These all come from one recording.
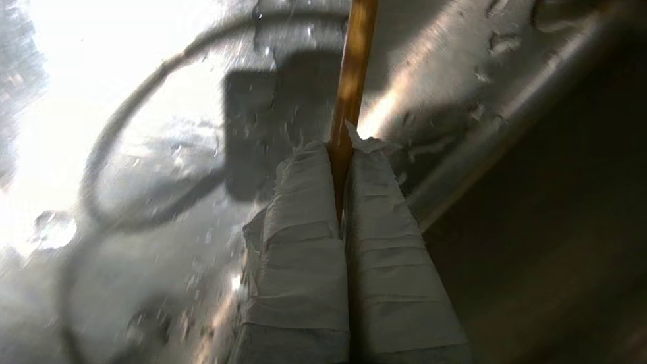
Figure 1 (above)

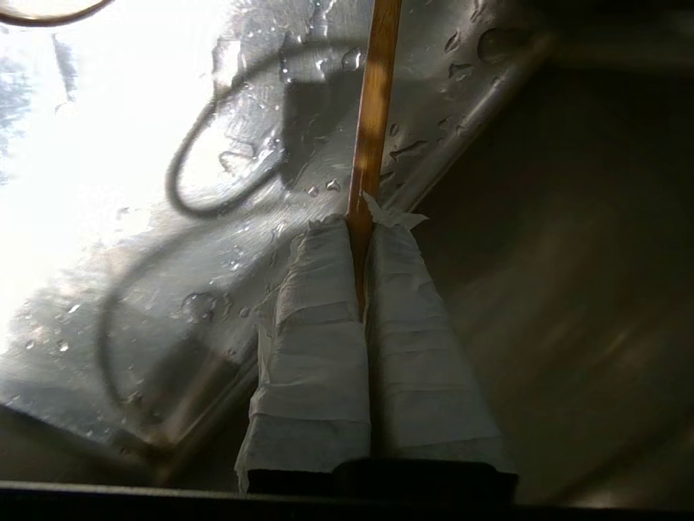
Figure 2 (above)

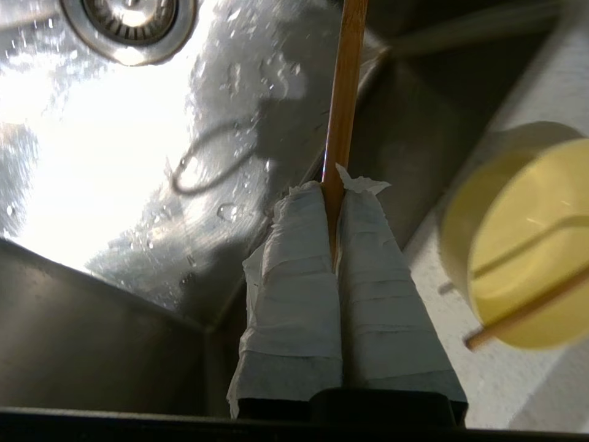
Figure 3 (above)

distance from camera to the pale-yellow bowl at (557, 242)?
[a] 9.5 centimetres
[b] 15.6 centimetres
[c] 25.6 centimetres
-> c
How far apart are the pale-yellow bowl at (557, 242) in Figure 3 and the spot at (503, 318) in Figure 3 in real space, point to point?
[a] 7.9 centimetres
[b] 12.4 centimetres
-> a
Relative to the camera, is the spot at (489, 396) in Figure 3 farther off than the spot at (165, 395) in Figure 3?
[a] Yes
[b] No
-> b
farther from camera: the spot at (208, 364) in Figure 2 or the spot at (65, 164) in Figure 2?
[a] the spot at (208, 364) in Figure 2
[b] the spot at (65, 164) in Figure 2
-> a
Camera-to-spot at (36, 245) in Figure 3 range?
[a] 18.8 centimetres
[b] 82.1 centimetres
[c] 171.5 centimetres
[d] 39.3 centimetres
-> d
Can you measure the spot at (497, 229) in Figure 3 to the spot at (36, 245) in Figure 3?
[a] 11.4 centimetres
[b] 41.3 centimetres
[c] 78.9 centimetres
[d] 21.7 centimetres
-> b
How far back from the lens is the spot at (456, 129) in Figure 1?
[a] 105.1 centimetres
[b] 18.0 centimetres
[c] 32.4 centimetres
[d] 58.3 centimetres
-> b
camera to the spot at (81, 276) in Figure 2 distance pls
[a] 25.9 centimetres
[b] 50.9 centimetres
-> a
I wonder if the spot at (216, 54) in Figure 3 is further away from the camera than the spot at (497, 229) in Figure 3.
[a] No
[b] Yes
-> b
